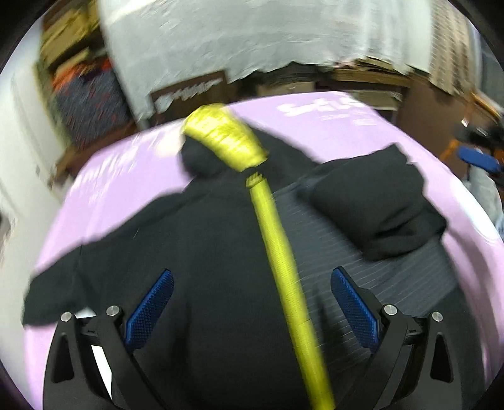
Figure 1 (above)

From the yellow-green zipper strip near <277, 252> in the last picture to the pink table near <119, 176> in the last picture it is 354 millimeters.
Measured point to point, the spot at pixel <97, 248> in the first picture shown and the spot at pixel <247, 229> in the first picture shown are 194 millimeters apart.
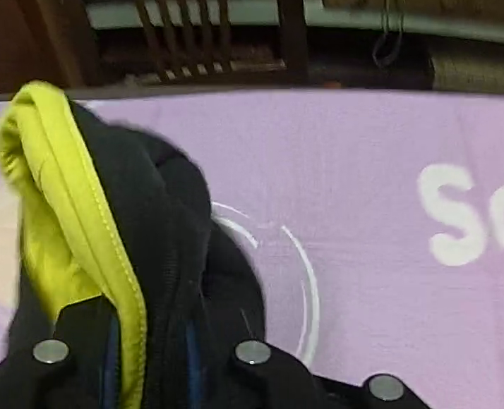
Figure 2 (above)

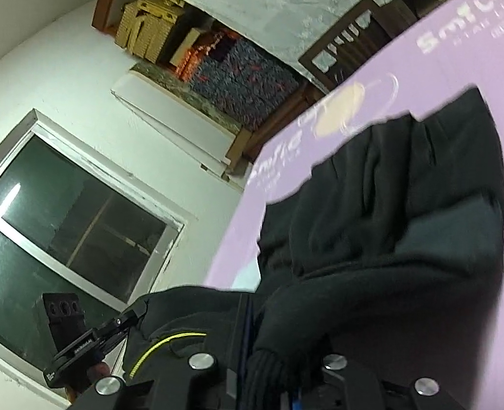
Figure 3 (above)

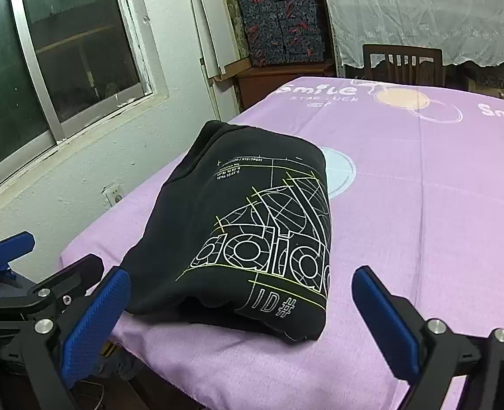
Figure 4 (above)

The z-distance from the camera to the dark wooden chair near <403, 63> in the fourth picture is 869 millimeters.
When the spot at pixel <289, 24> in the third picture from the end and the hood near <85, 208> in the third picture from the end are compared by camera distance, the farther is the spot at pixel <289, 24> in the third picture from the end.
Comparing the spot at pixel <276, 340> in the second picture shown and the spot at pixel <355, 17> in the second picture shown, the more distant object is the spot at pixel <355, 17> in the second picture shown.
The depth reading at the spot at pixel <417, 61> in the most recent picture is 822 millimeters.
